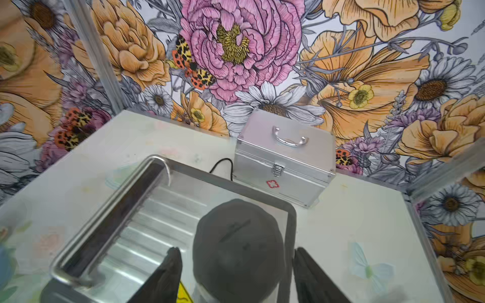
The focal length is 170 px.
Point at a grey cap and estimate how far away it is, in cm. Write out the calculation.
Location: (238, 255)
Opposite edges: (193, 250), (284, 250)
Size in pixels = 284 - 193 = 91 px
Physical size ≈ 7.0 cm
Depth = focal length × physical size / size in pixels = 170 × 7.0 / 91 = 13.1 cm
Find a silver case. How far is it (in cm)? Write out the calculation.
Location: (307, 162)
Opposite edges: (236, 142), (334, 175)
Size in pixels = √((334 - 236)² + (175 - 142)²) = 103 px
Physical size ≈ 25.4 cm
Depth = focal length × physical size / size in pixels = 170 × 25.4 / 103 = 41.9 cm
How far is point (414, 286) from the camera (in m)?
0.417
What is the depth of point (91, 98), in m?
0.616
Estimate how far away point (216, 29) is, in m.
0.467
